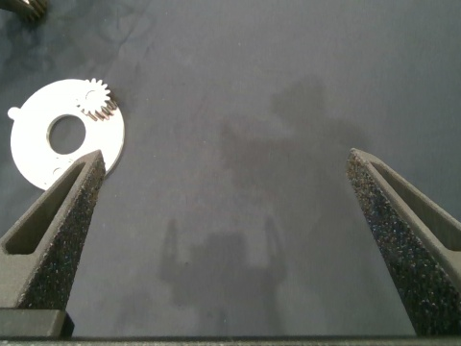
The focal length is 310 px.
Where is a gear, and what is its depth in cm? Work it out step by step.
Position in the image: (97, 106)
Opposite edges: (88, 115), (107, 86)
Size in pixels = √((107 - 88)² + (115 - 86)²) = 35 px
Real size ≈ 4.2 cm
Depth = focal length × real size / size in pixels = 310 × 4.2 / 35 = 37.2 cm
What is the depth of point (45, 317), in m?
0.06
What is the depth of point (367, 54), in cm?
36.4
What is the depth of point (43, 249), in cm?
7.8
